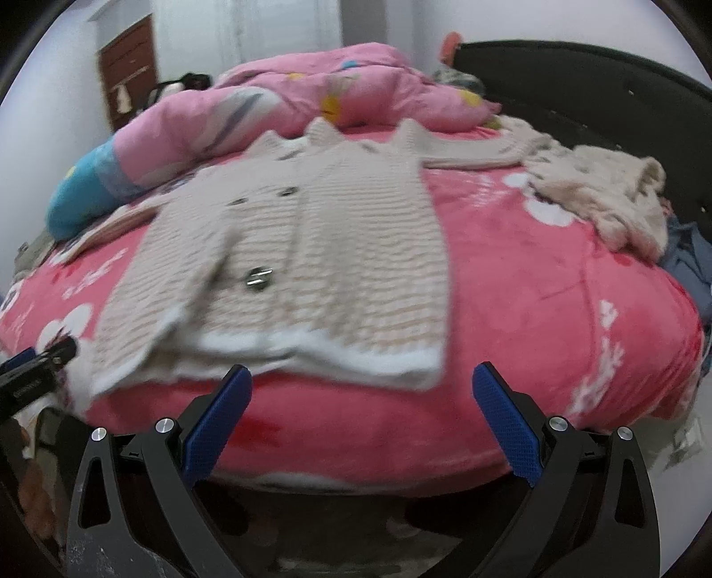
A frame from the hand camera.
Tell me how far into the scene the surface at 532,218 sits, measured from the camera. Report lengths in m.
0.318 m
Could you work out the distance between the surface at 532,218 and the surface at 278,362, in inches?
14.2 in
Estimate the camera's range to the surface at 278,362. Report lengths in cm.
19.5 cm
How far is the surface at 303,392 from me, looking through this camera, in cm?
19.3 cm
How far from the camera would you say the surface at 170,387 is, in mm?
189 mm
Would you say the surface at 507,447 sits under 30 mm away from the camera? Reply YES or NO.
NO
